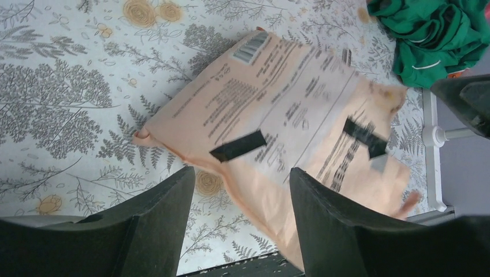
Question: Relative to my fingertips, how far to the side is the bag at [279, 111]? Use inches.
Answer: right: 1.4 in

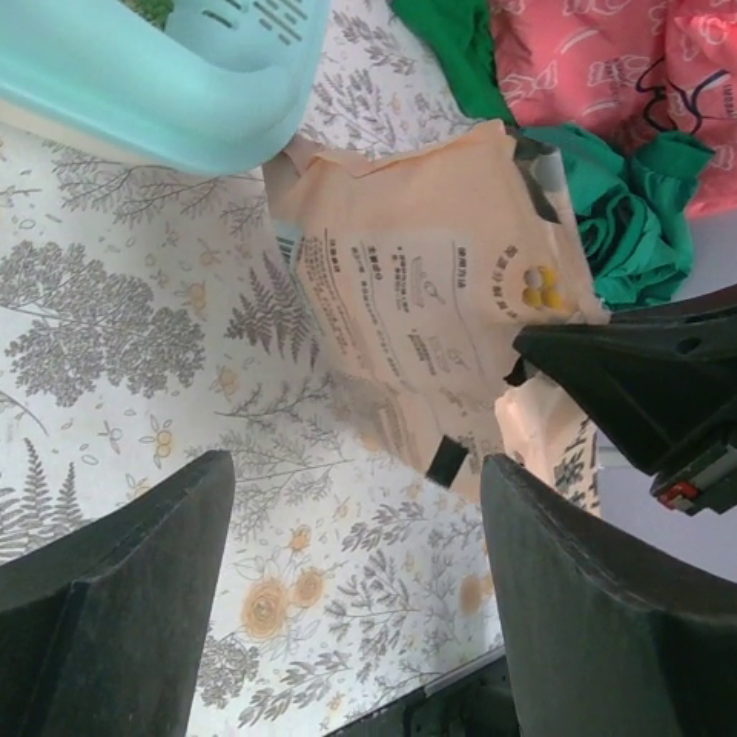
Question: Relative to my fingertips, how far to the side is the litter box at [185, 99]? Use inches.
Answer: left: 3.2 in

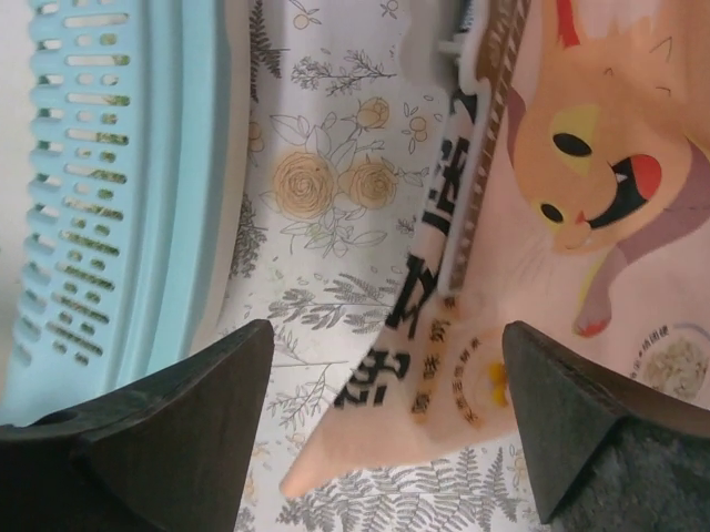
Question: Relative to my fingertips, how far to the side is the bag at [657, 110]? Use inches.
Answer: right: 3.8 in

